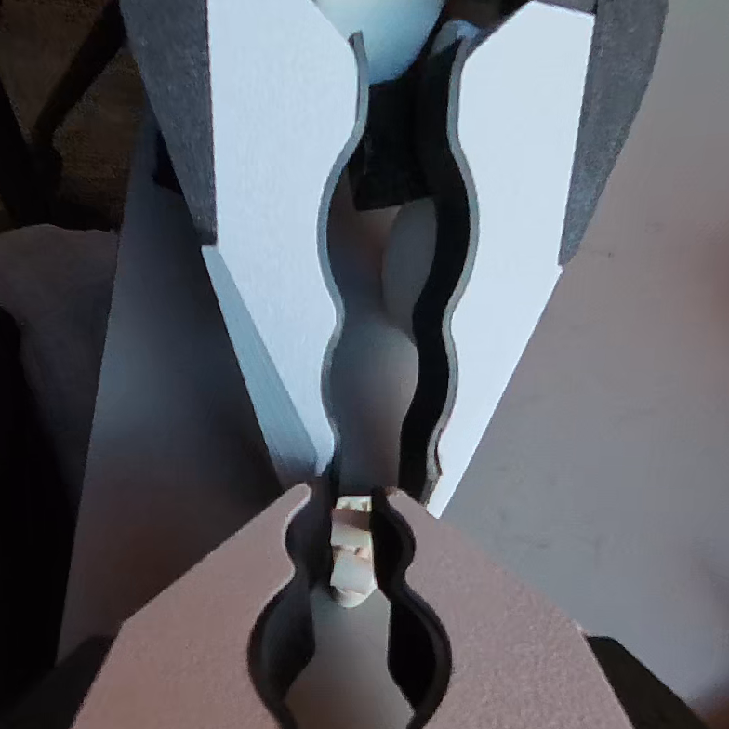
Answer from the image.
the camera and the spot at pixel (714,442) less than 300 mm apart? Yes or no? Yes
Relative to the camera, is the spot at pixel (131,363) nearer than the spot at pixel (248,102)? Yes or no? No
Find the distance between the spot at pixel (396,74) and the camera. It's about 167 mm away.
The spot at pixel (479,616) or the spot at pixel (314,366): which one is farther away from the camera? The farther one is the spot at pixel (314,366).
